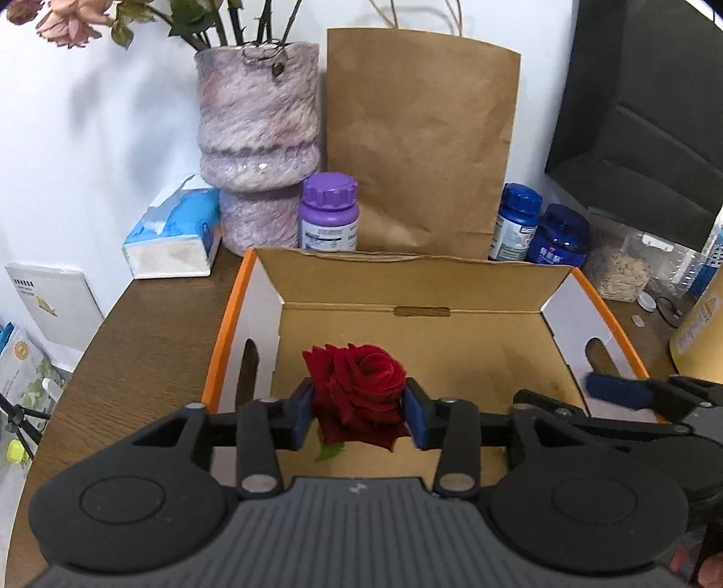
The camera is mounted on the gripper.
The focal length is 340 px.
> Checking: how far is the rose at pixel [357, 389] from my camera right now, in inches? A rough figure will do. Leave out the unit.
5
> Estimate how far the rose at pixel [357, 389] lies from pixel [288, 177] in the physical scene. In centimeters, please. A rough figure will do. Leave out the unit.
25
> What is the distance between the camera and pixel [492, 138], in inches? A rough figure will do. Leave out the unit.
12
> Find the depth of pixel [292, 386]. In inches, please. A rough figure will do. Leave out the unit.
10
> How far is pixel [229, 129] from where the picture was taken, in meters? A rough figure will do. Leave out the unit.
0.26
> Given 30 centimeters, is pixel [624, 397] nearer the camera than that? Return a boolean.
true
